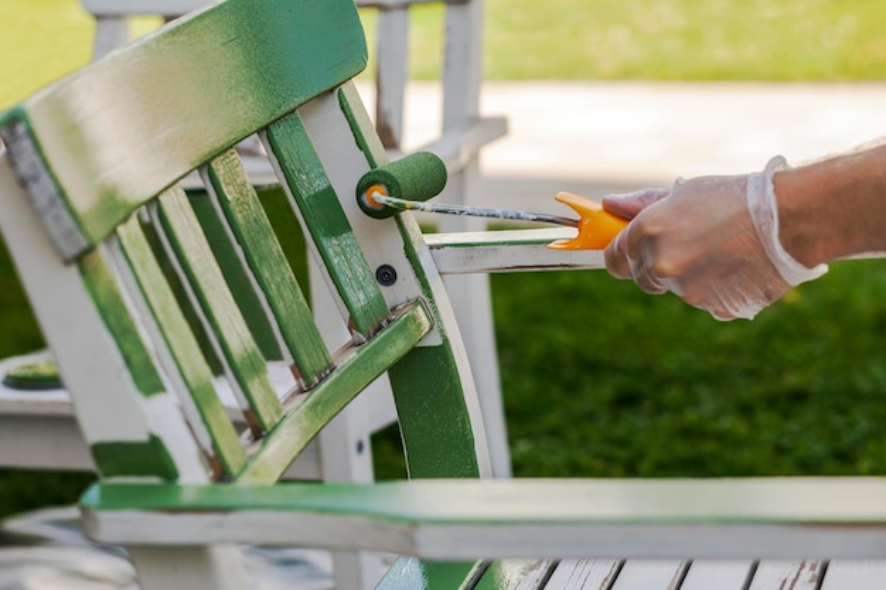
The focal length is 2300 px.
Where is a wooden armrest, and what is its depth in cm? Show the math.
Position in the image: (508, 252)
Edge pixels: (430, 251), (602, 253)
Span in pixels = sqrt((602 - 430)**2 + (253 - 251)**2) = 172 px
Physical span ~ 14.9 cm
Distance = focal length * physical span / span in pixels = 2300 * 14.9 / 172 = 199.2 cm
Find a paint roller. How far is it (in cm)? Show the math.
Position in the image: (430, 183)
Edge pixels: (360, 180), (623, 228)
Span in pixels = sqrt((623 - 360)**2 + (228 - 180)**2) = 267 px
Physical span ~ 22.3 cm
Distance = focal length * physical span / span in pixels = 2300 * 22.3 / 267 = 192.1 cm
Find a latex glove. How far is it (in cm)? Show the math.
Position in the image: (708, 242)
Edge pixels: (603, 205), (827, 268)
Span in pixels = sqrt((827 - 603)**2 + (268 - 205)**2) = 233 px
Physical span ~ 18.1 cm
Distance = focal length * physical span / span in pixels = 2300 * 18.1 / 233 = 178.7 cm
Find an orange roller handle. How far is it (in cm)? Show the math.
Position in the image: (589, 224)
Edge pixels: (554, 197), (613, 238)
Span in pixels = sqrt((613 - 554)**2 + (238 - 197)**2) = 72 px
Physical span ~ 6.0 cm
Distance = focal length * physical span / span in pixels = 2300 * 6.0 / 72 = 191.7 cm
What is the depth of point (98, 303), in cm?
156.1
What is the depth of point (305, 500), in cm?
156.0
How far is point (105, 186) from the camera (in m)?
1.587
